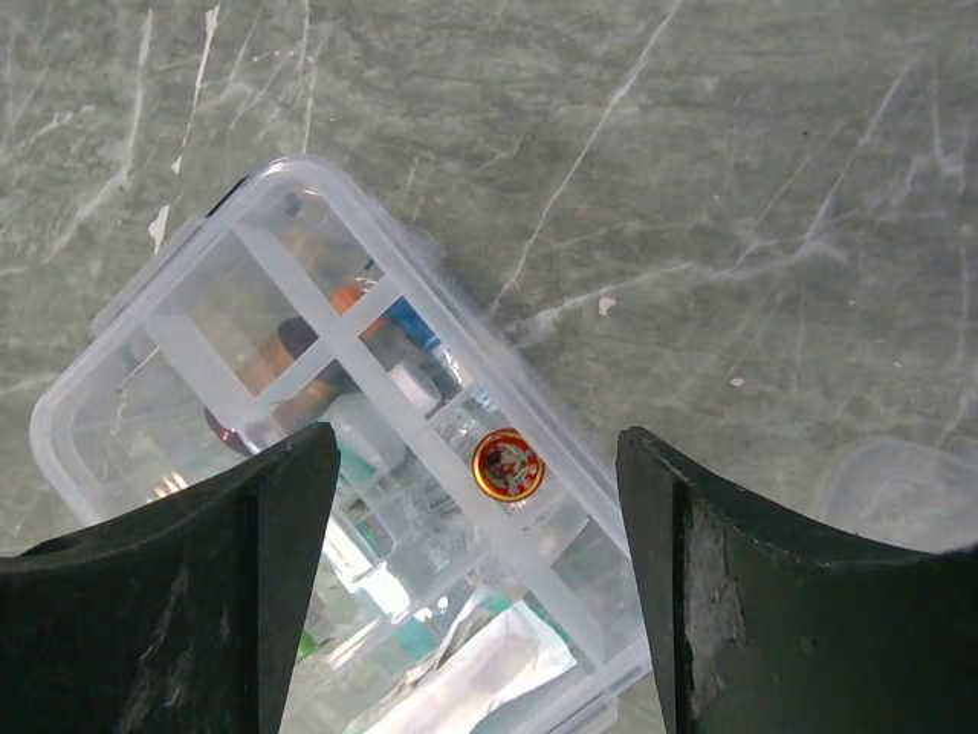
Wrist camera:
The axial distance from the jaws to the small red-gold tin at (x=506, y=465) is 0.023m.
